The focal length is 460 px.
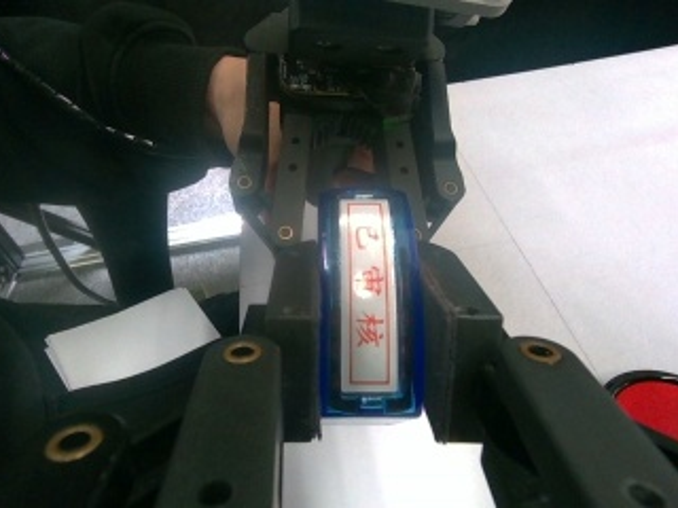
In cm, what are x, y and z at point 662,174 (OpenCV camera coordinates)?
(25.5, -6.3, 37.2)

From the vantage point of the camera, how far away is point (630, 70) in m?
0.492

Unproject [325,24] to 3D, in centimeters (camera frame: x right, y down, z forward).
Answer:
(-0.4, -6.8, 13.6)

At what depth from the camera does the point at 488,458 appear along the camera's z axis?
7.6 cm

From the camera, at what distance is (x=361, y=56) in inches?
5.97

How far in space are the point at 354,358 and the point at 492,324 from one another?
2.6 cm

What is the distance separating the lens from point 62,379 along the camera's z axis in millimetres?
293

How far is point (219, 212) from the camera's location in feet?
4.770

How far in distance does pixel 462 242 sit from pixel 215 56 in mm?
208

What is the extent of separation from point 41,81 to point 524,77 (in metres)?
0.454

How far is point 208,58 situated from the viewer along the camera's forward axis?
0.872 feet

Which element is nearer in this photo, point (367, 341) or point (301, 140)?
point (367, 341)

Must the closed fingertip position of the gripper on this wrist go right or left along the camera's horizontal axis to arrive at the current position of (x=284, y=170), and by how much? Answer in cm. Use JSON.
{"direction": "left", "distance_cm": 2.3}

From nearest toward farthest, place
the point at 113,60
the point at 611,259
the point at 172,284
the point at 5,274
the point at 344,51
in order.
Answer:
the point at 344,51 → the point at 113,60 → the point at 611,259 → the point at 172,284 → the point at 5,274

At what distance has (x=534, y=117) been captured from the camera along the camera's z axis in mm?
445

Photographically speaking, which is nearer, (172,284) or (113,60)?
(113,60)

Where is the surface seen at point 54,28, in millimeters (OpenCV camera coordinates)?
(-184, -146, 287)

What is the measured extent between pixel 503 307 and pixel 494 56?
96.6 cm

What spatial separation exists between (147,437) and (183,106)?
9.78 inches

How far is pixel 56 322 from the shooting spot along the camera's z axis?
338 millimetres

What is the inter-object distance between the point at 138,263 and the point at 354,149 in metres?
0.363

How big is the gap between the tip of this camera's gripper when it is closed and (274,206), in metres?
0.051

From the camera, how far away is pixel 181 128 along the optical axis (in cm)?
28.1

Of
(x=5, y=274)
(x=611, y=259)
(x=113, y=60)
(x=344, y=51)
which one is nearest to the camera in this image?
(x=344, y=51)

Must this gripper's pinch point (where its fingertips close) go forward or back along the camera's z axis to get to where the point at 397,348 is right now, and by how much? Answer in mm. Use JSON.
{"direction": "back", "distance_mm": 26}

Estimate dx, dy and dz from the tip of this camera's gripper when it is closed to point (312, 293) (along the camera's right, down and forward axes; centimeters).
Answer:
(-0.9, 0.1, -3.0)

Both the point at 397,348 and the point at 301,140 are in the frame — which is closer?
the point at 397,348
